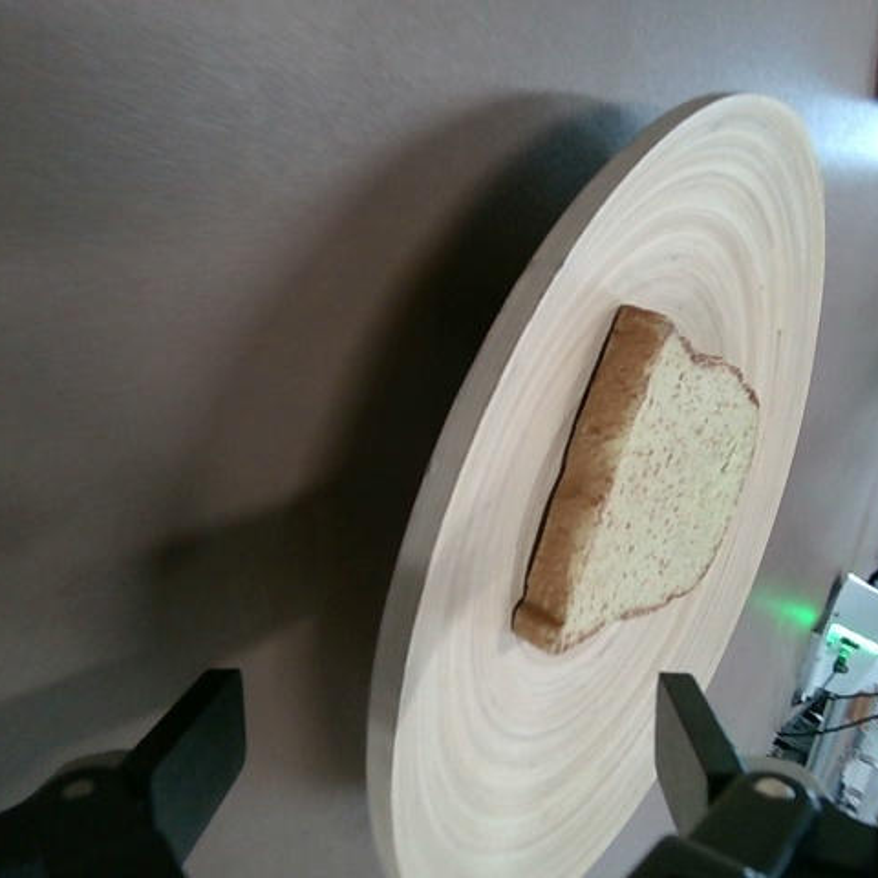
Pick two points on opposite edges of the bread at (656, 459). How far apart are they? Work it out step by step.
Physical span ~ 11.0 cm
Opposite edges: (597, 632), (694, 350)
Apparent span = sqrt((694 - 597)**2 + (632 - 350)**2) = 298 px
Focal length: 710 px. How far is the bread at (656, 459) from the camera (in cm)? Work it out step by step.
Depth = focal length * physical span / apparent span = 710 * 11.0 / 298 = 26.2 cm
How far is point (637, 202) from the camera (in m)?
0.192
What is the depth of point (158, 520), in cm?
14.5
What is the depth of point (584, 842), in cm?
30.2
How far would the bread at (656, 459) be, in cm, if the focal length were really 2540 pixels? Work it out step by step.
Depth = focal length * physical span / apparent span = 2540 * 11.0 / 298 = 93.8 cm
